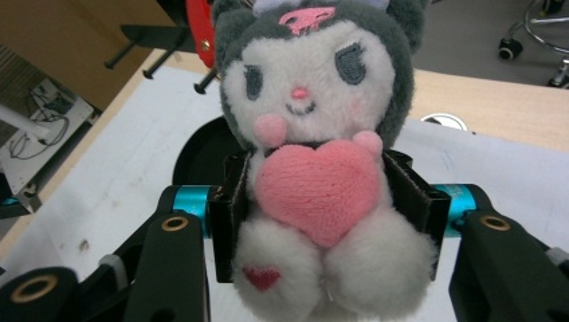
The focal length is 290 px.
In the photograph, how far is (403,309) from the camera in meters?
0.067

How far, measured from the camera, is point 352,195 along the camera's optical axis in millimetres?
72

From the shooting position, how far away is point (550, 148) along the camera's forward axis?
0.891 feet

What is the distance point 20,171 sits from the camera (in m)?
1.820

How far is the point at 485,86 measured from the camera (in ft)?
1.075

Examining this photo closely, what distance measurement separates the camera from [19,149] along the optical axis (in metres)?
1.964

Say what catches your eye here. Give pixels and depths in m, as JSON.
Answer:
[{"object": "plush toy", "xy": [316, 161], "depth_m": 0.073}]

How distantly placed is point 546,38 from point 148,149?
4.007ft

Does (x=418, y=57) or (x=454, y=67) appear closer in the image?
(x=454, y=67)

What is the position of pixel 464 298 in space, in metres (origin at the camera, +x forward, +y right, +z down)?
(0.069, 0.043, 0.033)

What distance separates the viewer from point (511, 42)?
0.950 metres

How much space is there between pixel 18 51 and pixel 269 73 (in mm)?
1933

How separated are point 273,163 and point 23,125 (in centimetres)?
240.8

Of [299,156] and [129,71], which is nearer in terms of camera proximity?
[299,156]

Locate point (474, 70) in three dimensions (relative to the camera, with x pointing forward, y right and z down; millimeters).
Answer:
(1013, 666, -316)

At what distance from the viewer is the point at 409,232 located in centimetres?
7.3

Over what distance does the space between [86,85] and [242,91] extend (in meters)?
2.013

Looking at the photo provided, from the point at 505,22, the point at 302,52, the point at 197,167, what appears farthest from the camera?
the point at 505,22
